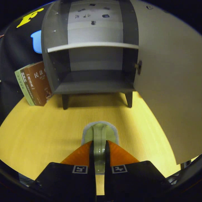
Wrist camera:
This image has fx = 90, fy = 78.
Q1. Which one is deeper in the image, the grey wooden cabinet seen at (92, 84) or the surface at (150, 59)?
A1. The grey wooden cabinet seen at (92, 84).

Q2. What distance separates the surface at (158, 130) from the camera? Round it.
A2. 0.30 m.

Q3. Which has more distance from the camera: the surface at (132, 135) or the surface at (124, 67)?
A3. The surface at (124, 67).

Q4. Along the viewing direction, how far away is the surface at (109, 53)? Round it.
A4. 0.48 m.

